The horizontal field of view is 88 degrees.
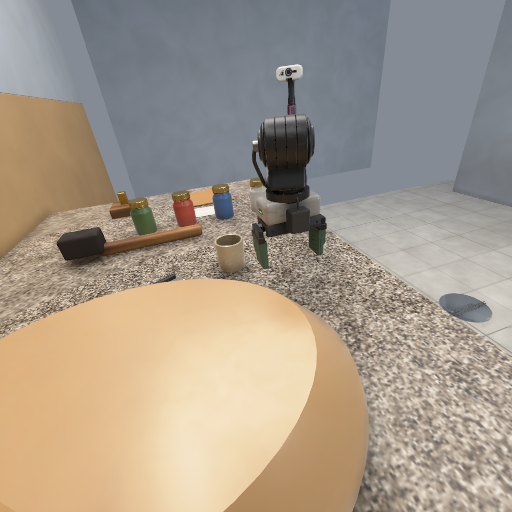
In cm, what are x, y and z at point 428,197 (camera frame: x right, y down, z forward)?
(211.2, -71.6, 323.2)

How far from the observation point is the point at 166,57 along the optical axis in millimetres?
3201

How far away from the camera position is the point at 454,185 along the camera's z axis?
329.3 cm

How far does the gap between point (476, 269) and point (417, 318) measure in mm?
2030

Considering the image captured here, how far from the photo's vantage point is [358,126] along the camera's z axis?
4348mm

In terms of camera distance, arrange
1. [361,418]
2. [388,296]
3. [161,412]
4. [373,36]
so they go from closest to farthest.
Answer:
[161,412], [361,418], [388,296], [373,36]

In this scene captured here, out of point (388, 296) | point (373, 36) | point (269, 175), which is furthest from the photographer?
point (373, 36)

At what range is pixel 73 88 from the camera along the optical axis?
174.4cm

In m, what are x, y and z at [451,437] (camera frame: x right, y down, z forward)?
(0.195, 0.181, 0.263)

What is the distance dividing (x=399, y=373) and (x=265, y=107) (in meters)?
4.144

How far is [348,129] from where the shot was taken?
14.170 ft

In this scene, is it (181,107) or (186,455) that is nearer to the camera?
(186,455)

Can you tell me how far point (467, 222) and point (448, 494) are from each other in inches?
120.15

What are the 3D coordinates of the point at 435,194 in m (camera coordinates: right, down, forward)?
(2.242, -0.768, 3.298)

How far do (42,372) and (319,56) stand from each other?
15.230 ft

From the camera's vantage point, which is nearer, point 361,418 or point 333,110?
point 361,418

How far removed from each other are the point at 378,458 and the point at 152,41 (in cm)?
414.8

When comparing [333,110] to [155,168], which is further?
[333,110]

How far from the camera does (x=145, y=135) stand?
11.482 feet

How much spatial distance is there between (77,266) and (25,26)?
1.406 metres

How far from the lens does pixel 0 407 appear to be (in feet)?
0.762

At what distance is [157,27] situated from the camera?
3055 millimetres

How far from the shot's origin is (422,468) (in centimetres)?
24.4
